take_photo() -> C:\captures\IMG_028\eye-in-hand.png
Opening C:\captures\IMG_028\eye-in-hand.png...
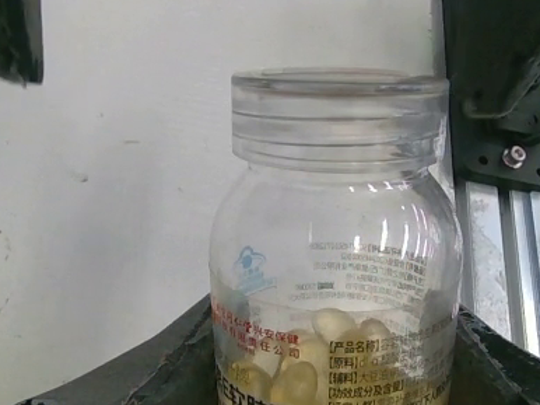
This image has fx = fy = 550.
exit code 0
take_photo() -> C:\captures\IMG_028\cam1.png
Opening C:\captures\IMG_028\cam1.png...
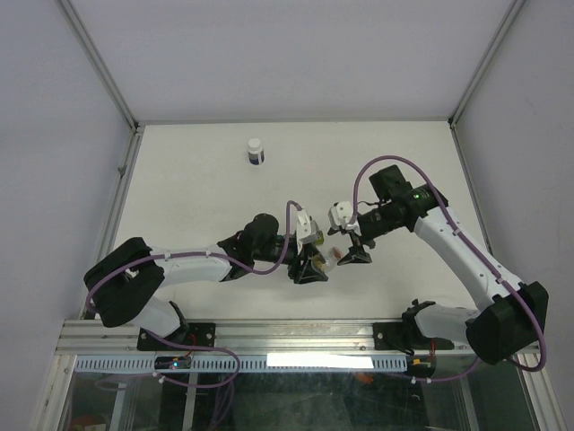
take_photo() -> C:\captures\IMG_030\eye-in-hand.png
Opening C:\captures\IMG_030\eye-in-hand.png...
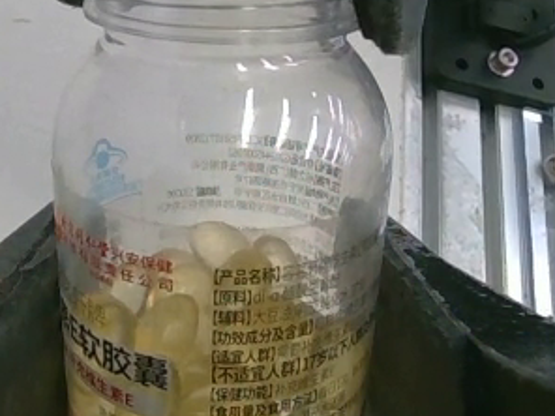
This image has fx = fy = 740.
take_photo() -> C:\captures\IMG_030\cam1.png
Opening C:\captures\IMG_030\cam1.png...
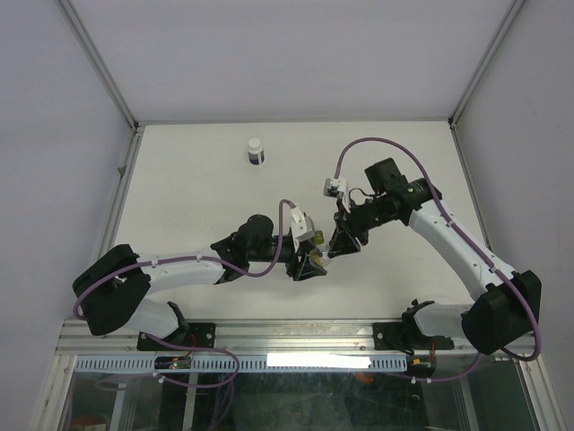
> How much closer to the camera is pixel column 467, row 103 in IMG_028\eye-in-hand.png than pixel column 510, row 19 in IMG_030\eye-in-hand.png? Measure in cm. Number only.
24.8
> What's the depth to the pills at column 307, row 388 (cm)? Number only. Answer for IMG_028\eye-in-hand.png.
9.2
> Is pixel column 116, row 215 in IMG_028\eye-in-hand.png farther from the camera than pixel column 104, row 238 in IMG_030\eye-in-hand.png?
yes
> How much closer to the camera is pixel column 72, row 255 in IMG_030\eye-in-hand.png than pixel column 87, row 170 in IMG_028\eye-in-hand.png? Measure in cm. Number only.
17.1
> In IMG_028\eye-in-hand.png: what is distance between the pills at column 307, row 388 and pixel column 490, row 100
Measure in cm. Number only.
6.2
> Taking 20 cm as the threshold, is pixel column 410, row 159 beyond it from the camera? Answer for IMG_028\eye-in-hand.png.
no
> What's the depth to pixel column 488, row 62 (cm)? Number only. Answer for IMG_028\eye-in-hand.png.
9.7
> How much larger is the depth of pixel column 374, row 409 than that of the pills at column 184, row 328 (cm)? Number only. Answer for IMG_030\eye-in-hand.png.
2.6
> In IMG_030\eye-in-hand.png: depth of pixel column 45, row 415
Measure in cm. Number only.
10.8
